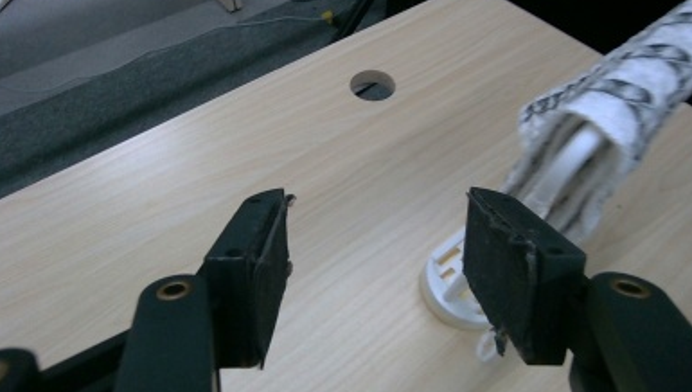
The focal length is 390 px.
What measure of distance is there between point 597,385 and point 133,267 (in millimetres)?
322

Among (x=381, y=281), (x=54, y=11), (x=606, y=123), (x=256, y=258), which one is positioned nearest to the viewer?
(x=256, y=258)

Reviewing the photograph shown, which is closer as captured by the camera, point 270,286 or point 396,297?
point 270,286

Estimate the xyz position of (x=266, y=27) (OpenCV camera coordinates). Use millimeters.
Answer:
(-309, -658, 1512)

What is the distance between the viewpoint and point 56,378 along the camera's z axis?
59mm

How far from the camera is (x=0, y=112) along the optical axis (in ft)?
4.08

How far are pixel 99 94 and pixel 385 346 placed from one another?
1405 millimetres

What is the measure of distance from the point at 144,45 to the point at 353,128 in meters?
1.39

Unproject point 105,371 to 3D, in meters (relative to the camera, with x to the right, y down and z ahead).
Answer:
(-0.039, 0.028, 0.063)

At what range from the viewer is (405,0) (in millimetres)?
1393

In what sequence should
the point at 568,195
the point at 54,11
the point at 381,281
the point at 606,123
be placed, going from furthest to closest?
the point at 54,11, the point at 381,281, the point at 568,195, the point at 606,123

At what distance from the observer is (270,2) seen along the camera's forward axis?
5.250 ft

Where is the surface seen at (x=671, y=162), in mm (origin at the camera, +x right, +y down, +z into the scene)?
(312, -32, 370)

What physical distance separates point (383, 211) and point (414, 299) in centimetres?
7.9

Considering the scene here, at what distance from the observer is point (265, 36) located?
1481mm

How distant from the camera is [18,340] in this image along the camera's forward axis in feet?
0.91

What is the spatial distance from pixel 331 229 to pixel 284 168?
3.04 inches

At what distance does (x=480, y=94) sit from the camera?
41.7 centimetres

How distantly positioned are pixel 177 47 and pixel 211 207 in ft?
4.39

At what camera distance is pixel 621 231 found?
1.083 feet

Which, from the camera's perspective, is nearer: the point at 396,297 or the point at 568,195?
the point at 568,195

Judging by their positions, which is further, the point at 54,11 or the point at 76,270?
the point at 54,11

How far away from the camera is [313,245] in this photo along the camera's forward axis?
12.57 inches
